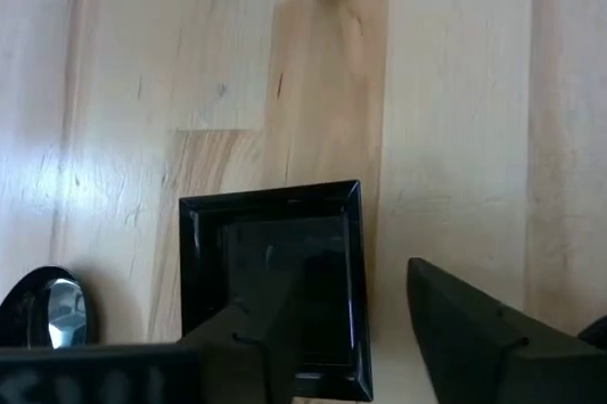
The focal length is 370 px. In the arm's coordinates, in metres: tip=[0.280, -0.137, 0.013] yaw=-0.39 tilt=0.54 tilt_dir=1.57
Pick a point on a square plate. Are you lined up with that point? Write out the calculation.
Square plate: at (271, 283)
Where the gripper would land: (362, 272)
Error right in the picture ≈ -0.017 m
Error up in the picture ≈ -0.001 m
Picture right, in the arm's axes = (cos(yaw), sin(yaw)) = (cos(-0.39), sin(-0.39)) = (0.925, -0.380)
Picture up, in the arm's axes = (-sin(yaw), cos(yaw)) = (0.380, 0.925)
Move = error right × picture right + error up × picture up = -0.017 × (0.925, -0.380) + (-0.001) × (0.380, 0.925) = (-0.016, 0.006) m
Target = tip + move = (0.280, -0.137) + (-0.016, 0.006) = (0.264, -0.131) m
Distance to move = √((-0.016)² + 0.006²) = 0.017 m
Lined up (within 0.02 m)? 0.017 < 0.02, so yes
